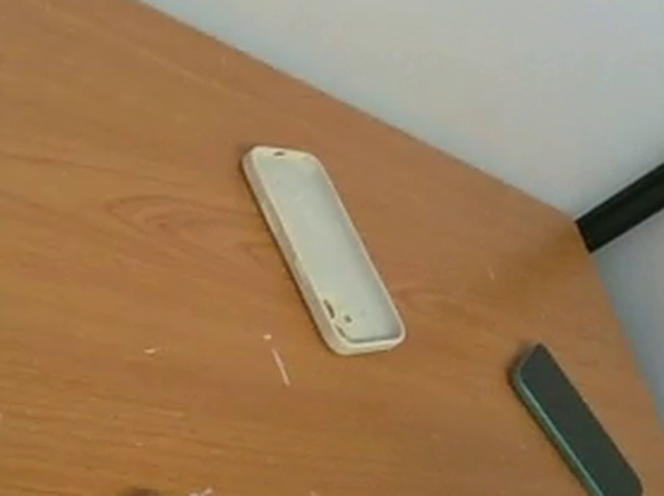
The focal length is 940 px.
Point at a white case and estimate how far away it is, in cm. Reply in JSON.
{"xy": [343, 291], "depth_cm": 60.7}
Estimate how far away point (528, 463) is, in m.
0.662
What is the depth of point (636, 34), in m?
0.757
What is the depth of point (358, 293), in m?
0.616
